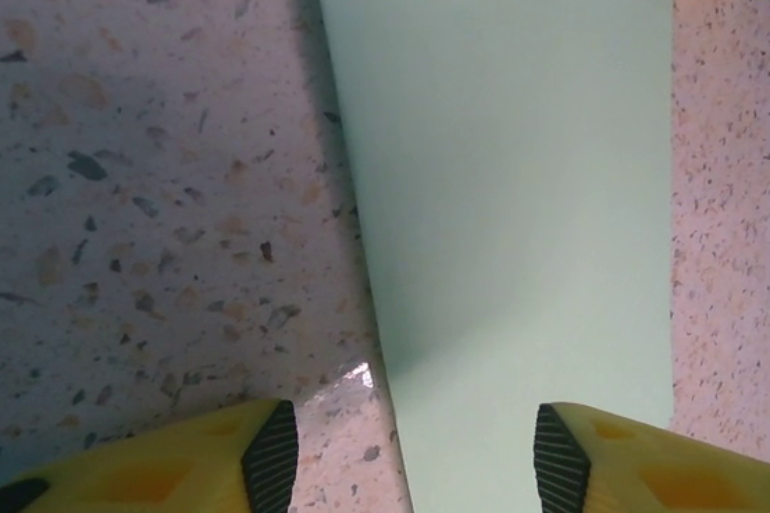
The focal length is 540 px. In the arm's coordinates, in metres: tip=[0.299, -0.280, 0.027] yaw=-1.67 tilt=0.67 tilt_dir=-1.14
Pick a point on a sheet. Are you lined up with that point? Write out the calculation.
Sheet: at (506, 173)
Where the gripper would land if lowered straight down: (369, 390)
Offset right in the image ≈ 0.034 m
Offset up in the image ≈ 0.042 m
Image right, in the arm's axes = (cos(yaw), sin(yaw)) = (cos(-1.67), sin(-1.67)) = (-0.099, -0.995)
Image up, in the arm's axes = (-sin(yaw), cos(yaw)) = (0.995, -0.099)
Move = offset right · image right + offset up · image up = 0.034 · (-0.099, -0.995) + 0.042 · (0.995, -0.099) = (0.038, -0.038) m
Target = tip + move = (0.299, -0.280) + (0.038, -0.038) = (0.337, -0.318) m
Length of the move = √(0.038² + (-0.038)²) = 0.054 m
Lined up (within 0.02 m)? 0.054 ≥ 0.02, so no
